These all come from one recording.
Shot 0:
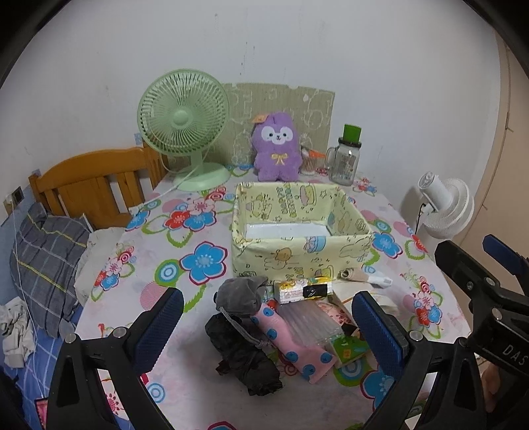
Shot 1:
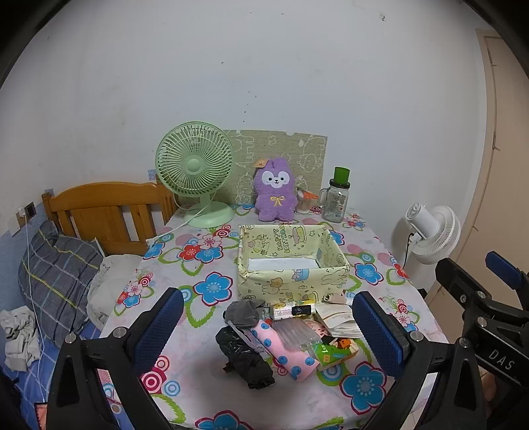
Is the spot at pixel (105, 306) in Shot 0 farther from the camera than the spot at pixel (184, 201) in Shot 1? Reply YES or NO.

NO

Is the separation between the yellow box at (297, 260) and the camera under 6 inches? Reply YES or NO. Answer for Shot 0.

NO

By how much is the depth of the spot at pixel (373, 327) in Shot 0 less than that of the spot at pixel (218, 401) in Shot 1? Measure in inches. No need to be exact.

5 inches

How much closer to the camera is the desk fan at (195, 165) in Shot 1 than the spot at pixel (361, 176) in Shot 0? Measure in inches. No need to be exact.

7 inches

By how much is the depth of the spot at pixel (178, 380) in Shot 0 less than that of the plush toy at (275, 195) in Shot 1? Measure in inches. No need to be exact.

18 inches

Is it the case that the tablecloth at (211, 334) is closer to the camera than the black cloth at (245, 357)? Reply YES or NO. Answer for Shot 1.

NO

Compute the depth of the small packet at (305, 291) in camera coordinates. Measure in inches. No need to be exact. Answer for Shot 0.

About 10 inches

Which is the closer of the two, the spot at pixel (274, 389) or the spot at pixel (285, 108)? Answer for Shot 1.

The spot at pixel (274, 389)

